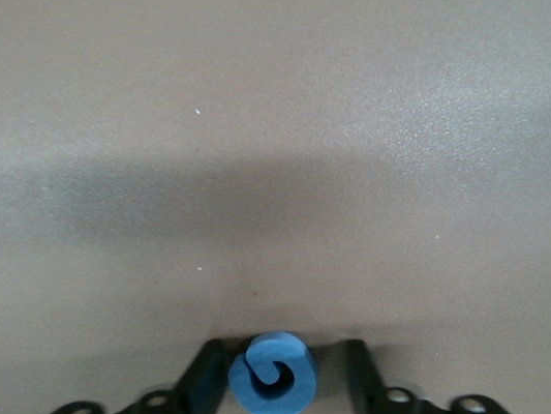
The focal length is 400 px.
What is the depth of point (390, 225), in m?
0.146
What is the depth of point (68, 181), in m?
0.146
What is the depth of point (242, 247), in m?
0.148
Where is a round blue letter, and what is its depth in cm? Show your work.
Position in the image: (273, 375)
Edges: (246, 409), (306, 346)
Size in the image = sqrt((306 - 246)^2 + (409 - 346)^2) = 87 px
True size: about 3.3 cm
Depth = focal length * true size / size in the image = 400 * 3.3 / 87 = 15.2 cm
